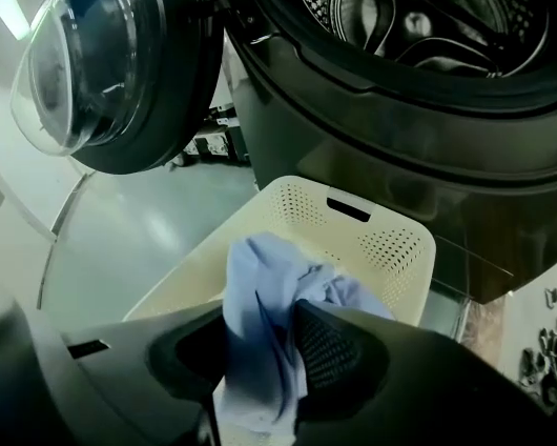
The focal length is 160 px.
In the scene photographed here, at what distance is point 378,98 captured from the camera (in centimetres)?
12.9

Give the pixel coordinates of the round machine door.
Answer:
(100, 64)

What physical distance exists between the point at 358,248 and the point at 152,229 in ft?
2.00

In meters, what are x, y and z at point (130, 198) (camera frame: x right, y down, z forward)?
(-0.740, -0.130, 0.609)

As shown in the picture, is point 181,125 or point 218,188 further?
point 218,188

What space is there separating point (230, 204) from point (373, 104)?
442 mm

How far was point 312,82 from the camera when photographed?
15.8 centimetres

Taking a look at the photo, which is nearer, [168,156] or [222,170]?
[168,156]

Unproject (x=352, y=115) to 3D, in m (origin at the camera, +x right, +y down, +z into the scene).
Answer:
(0.089, -0.127, 0.160)

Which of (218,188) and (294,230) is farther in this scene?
(218,188)

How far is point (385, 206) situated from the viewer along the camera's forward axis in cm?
20.1

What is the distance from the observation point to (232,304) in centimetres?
7.8

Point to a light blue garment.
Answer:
(263, 304)

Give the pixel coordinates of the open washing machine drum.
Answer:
(425, 11)

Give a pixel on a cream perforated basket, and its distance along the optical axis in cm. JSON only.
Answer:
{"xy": [397, 244], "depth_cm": 19.2}

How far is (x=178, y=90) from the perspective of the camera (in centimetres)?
16.3

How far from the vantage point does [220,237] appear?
0.689ft

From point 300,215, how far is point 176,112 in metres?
0.27

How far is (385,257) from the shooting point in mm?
214

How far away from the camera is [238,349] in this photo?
0.07m

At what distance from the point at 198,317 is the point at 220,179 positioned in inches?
23.51
